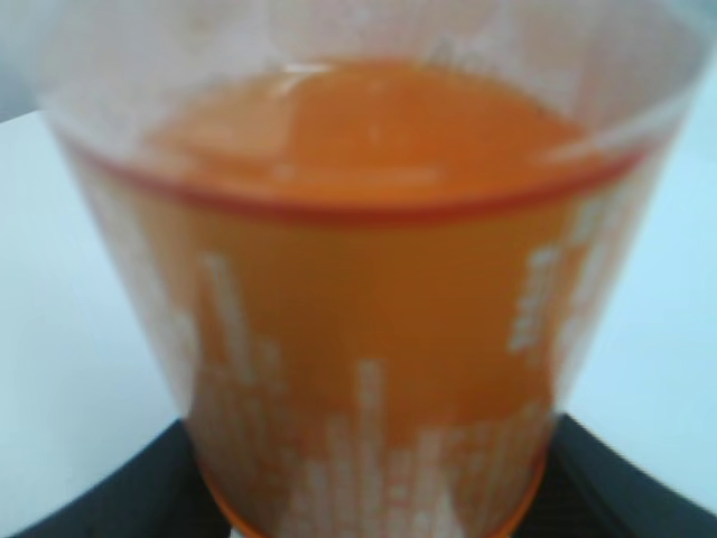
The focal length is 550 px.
Camera-to-point [165, 382] range in centimetres?
Answer:
Roughly 21.3 cm
Quick one: depth of point [11, 131] in centimetres?
Answer:
Roughly 35.9 cm
Find the real distance, not the image one, between point [653, 447] and point [119, 272]. Report lengths in centimetres.
Answer:
Roughly 22.8 cm
camera to point [21, 231] distance pls
Report lengths in centimetres.
Answer:
Roughly 28.2 cm
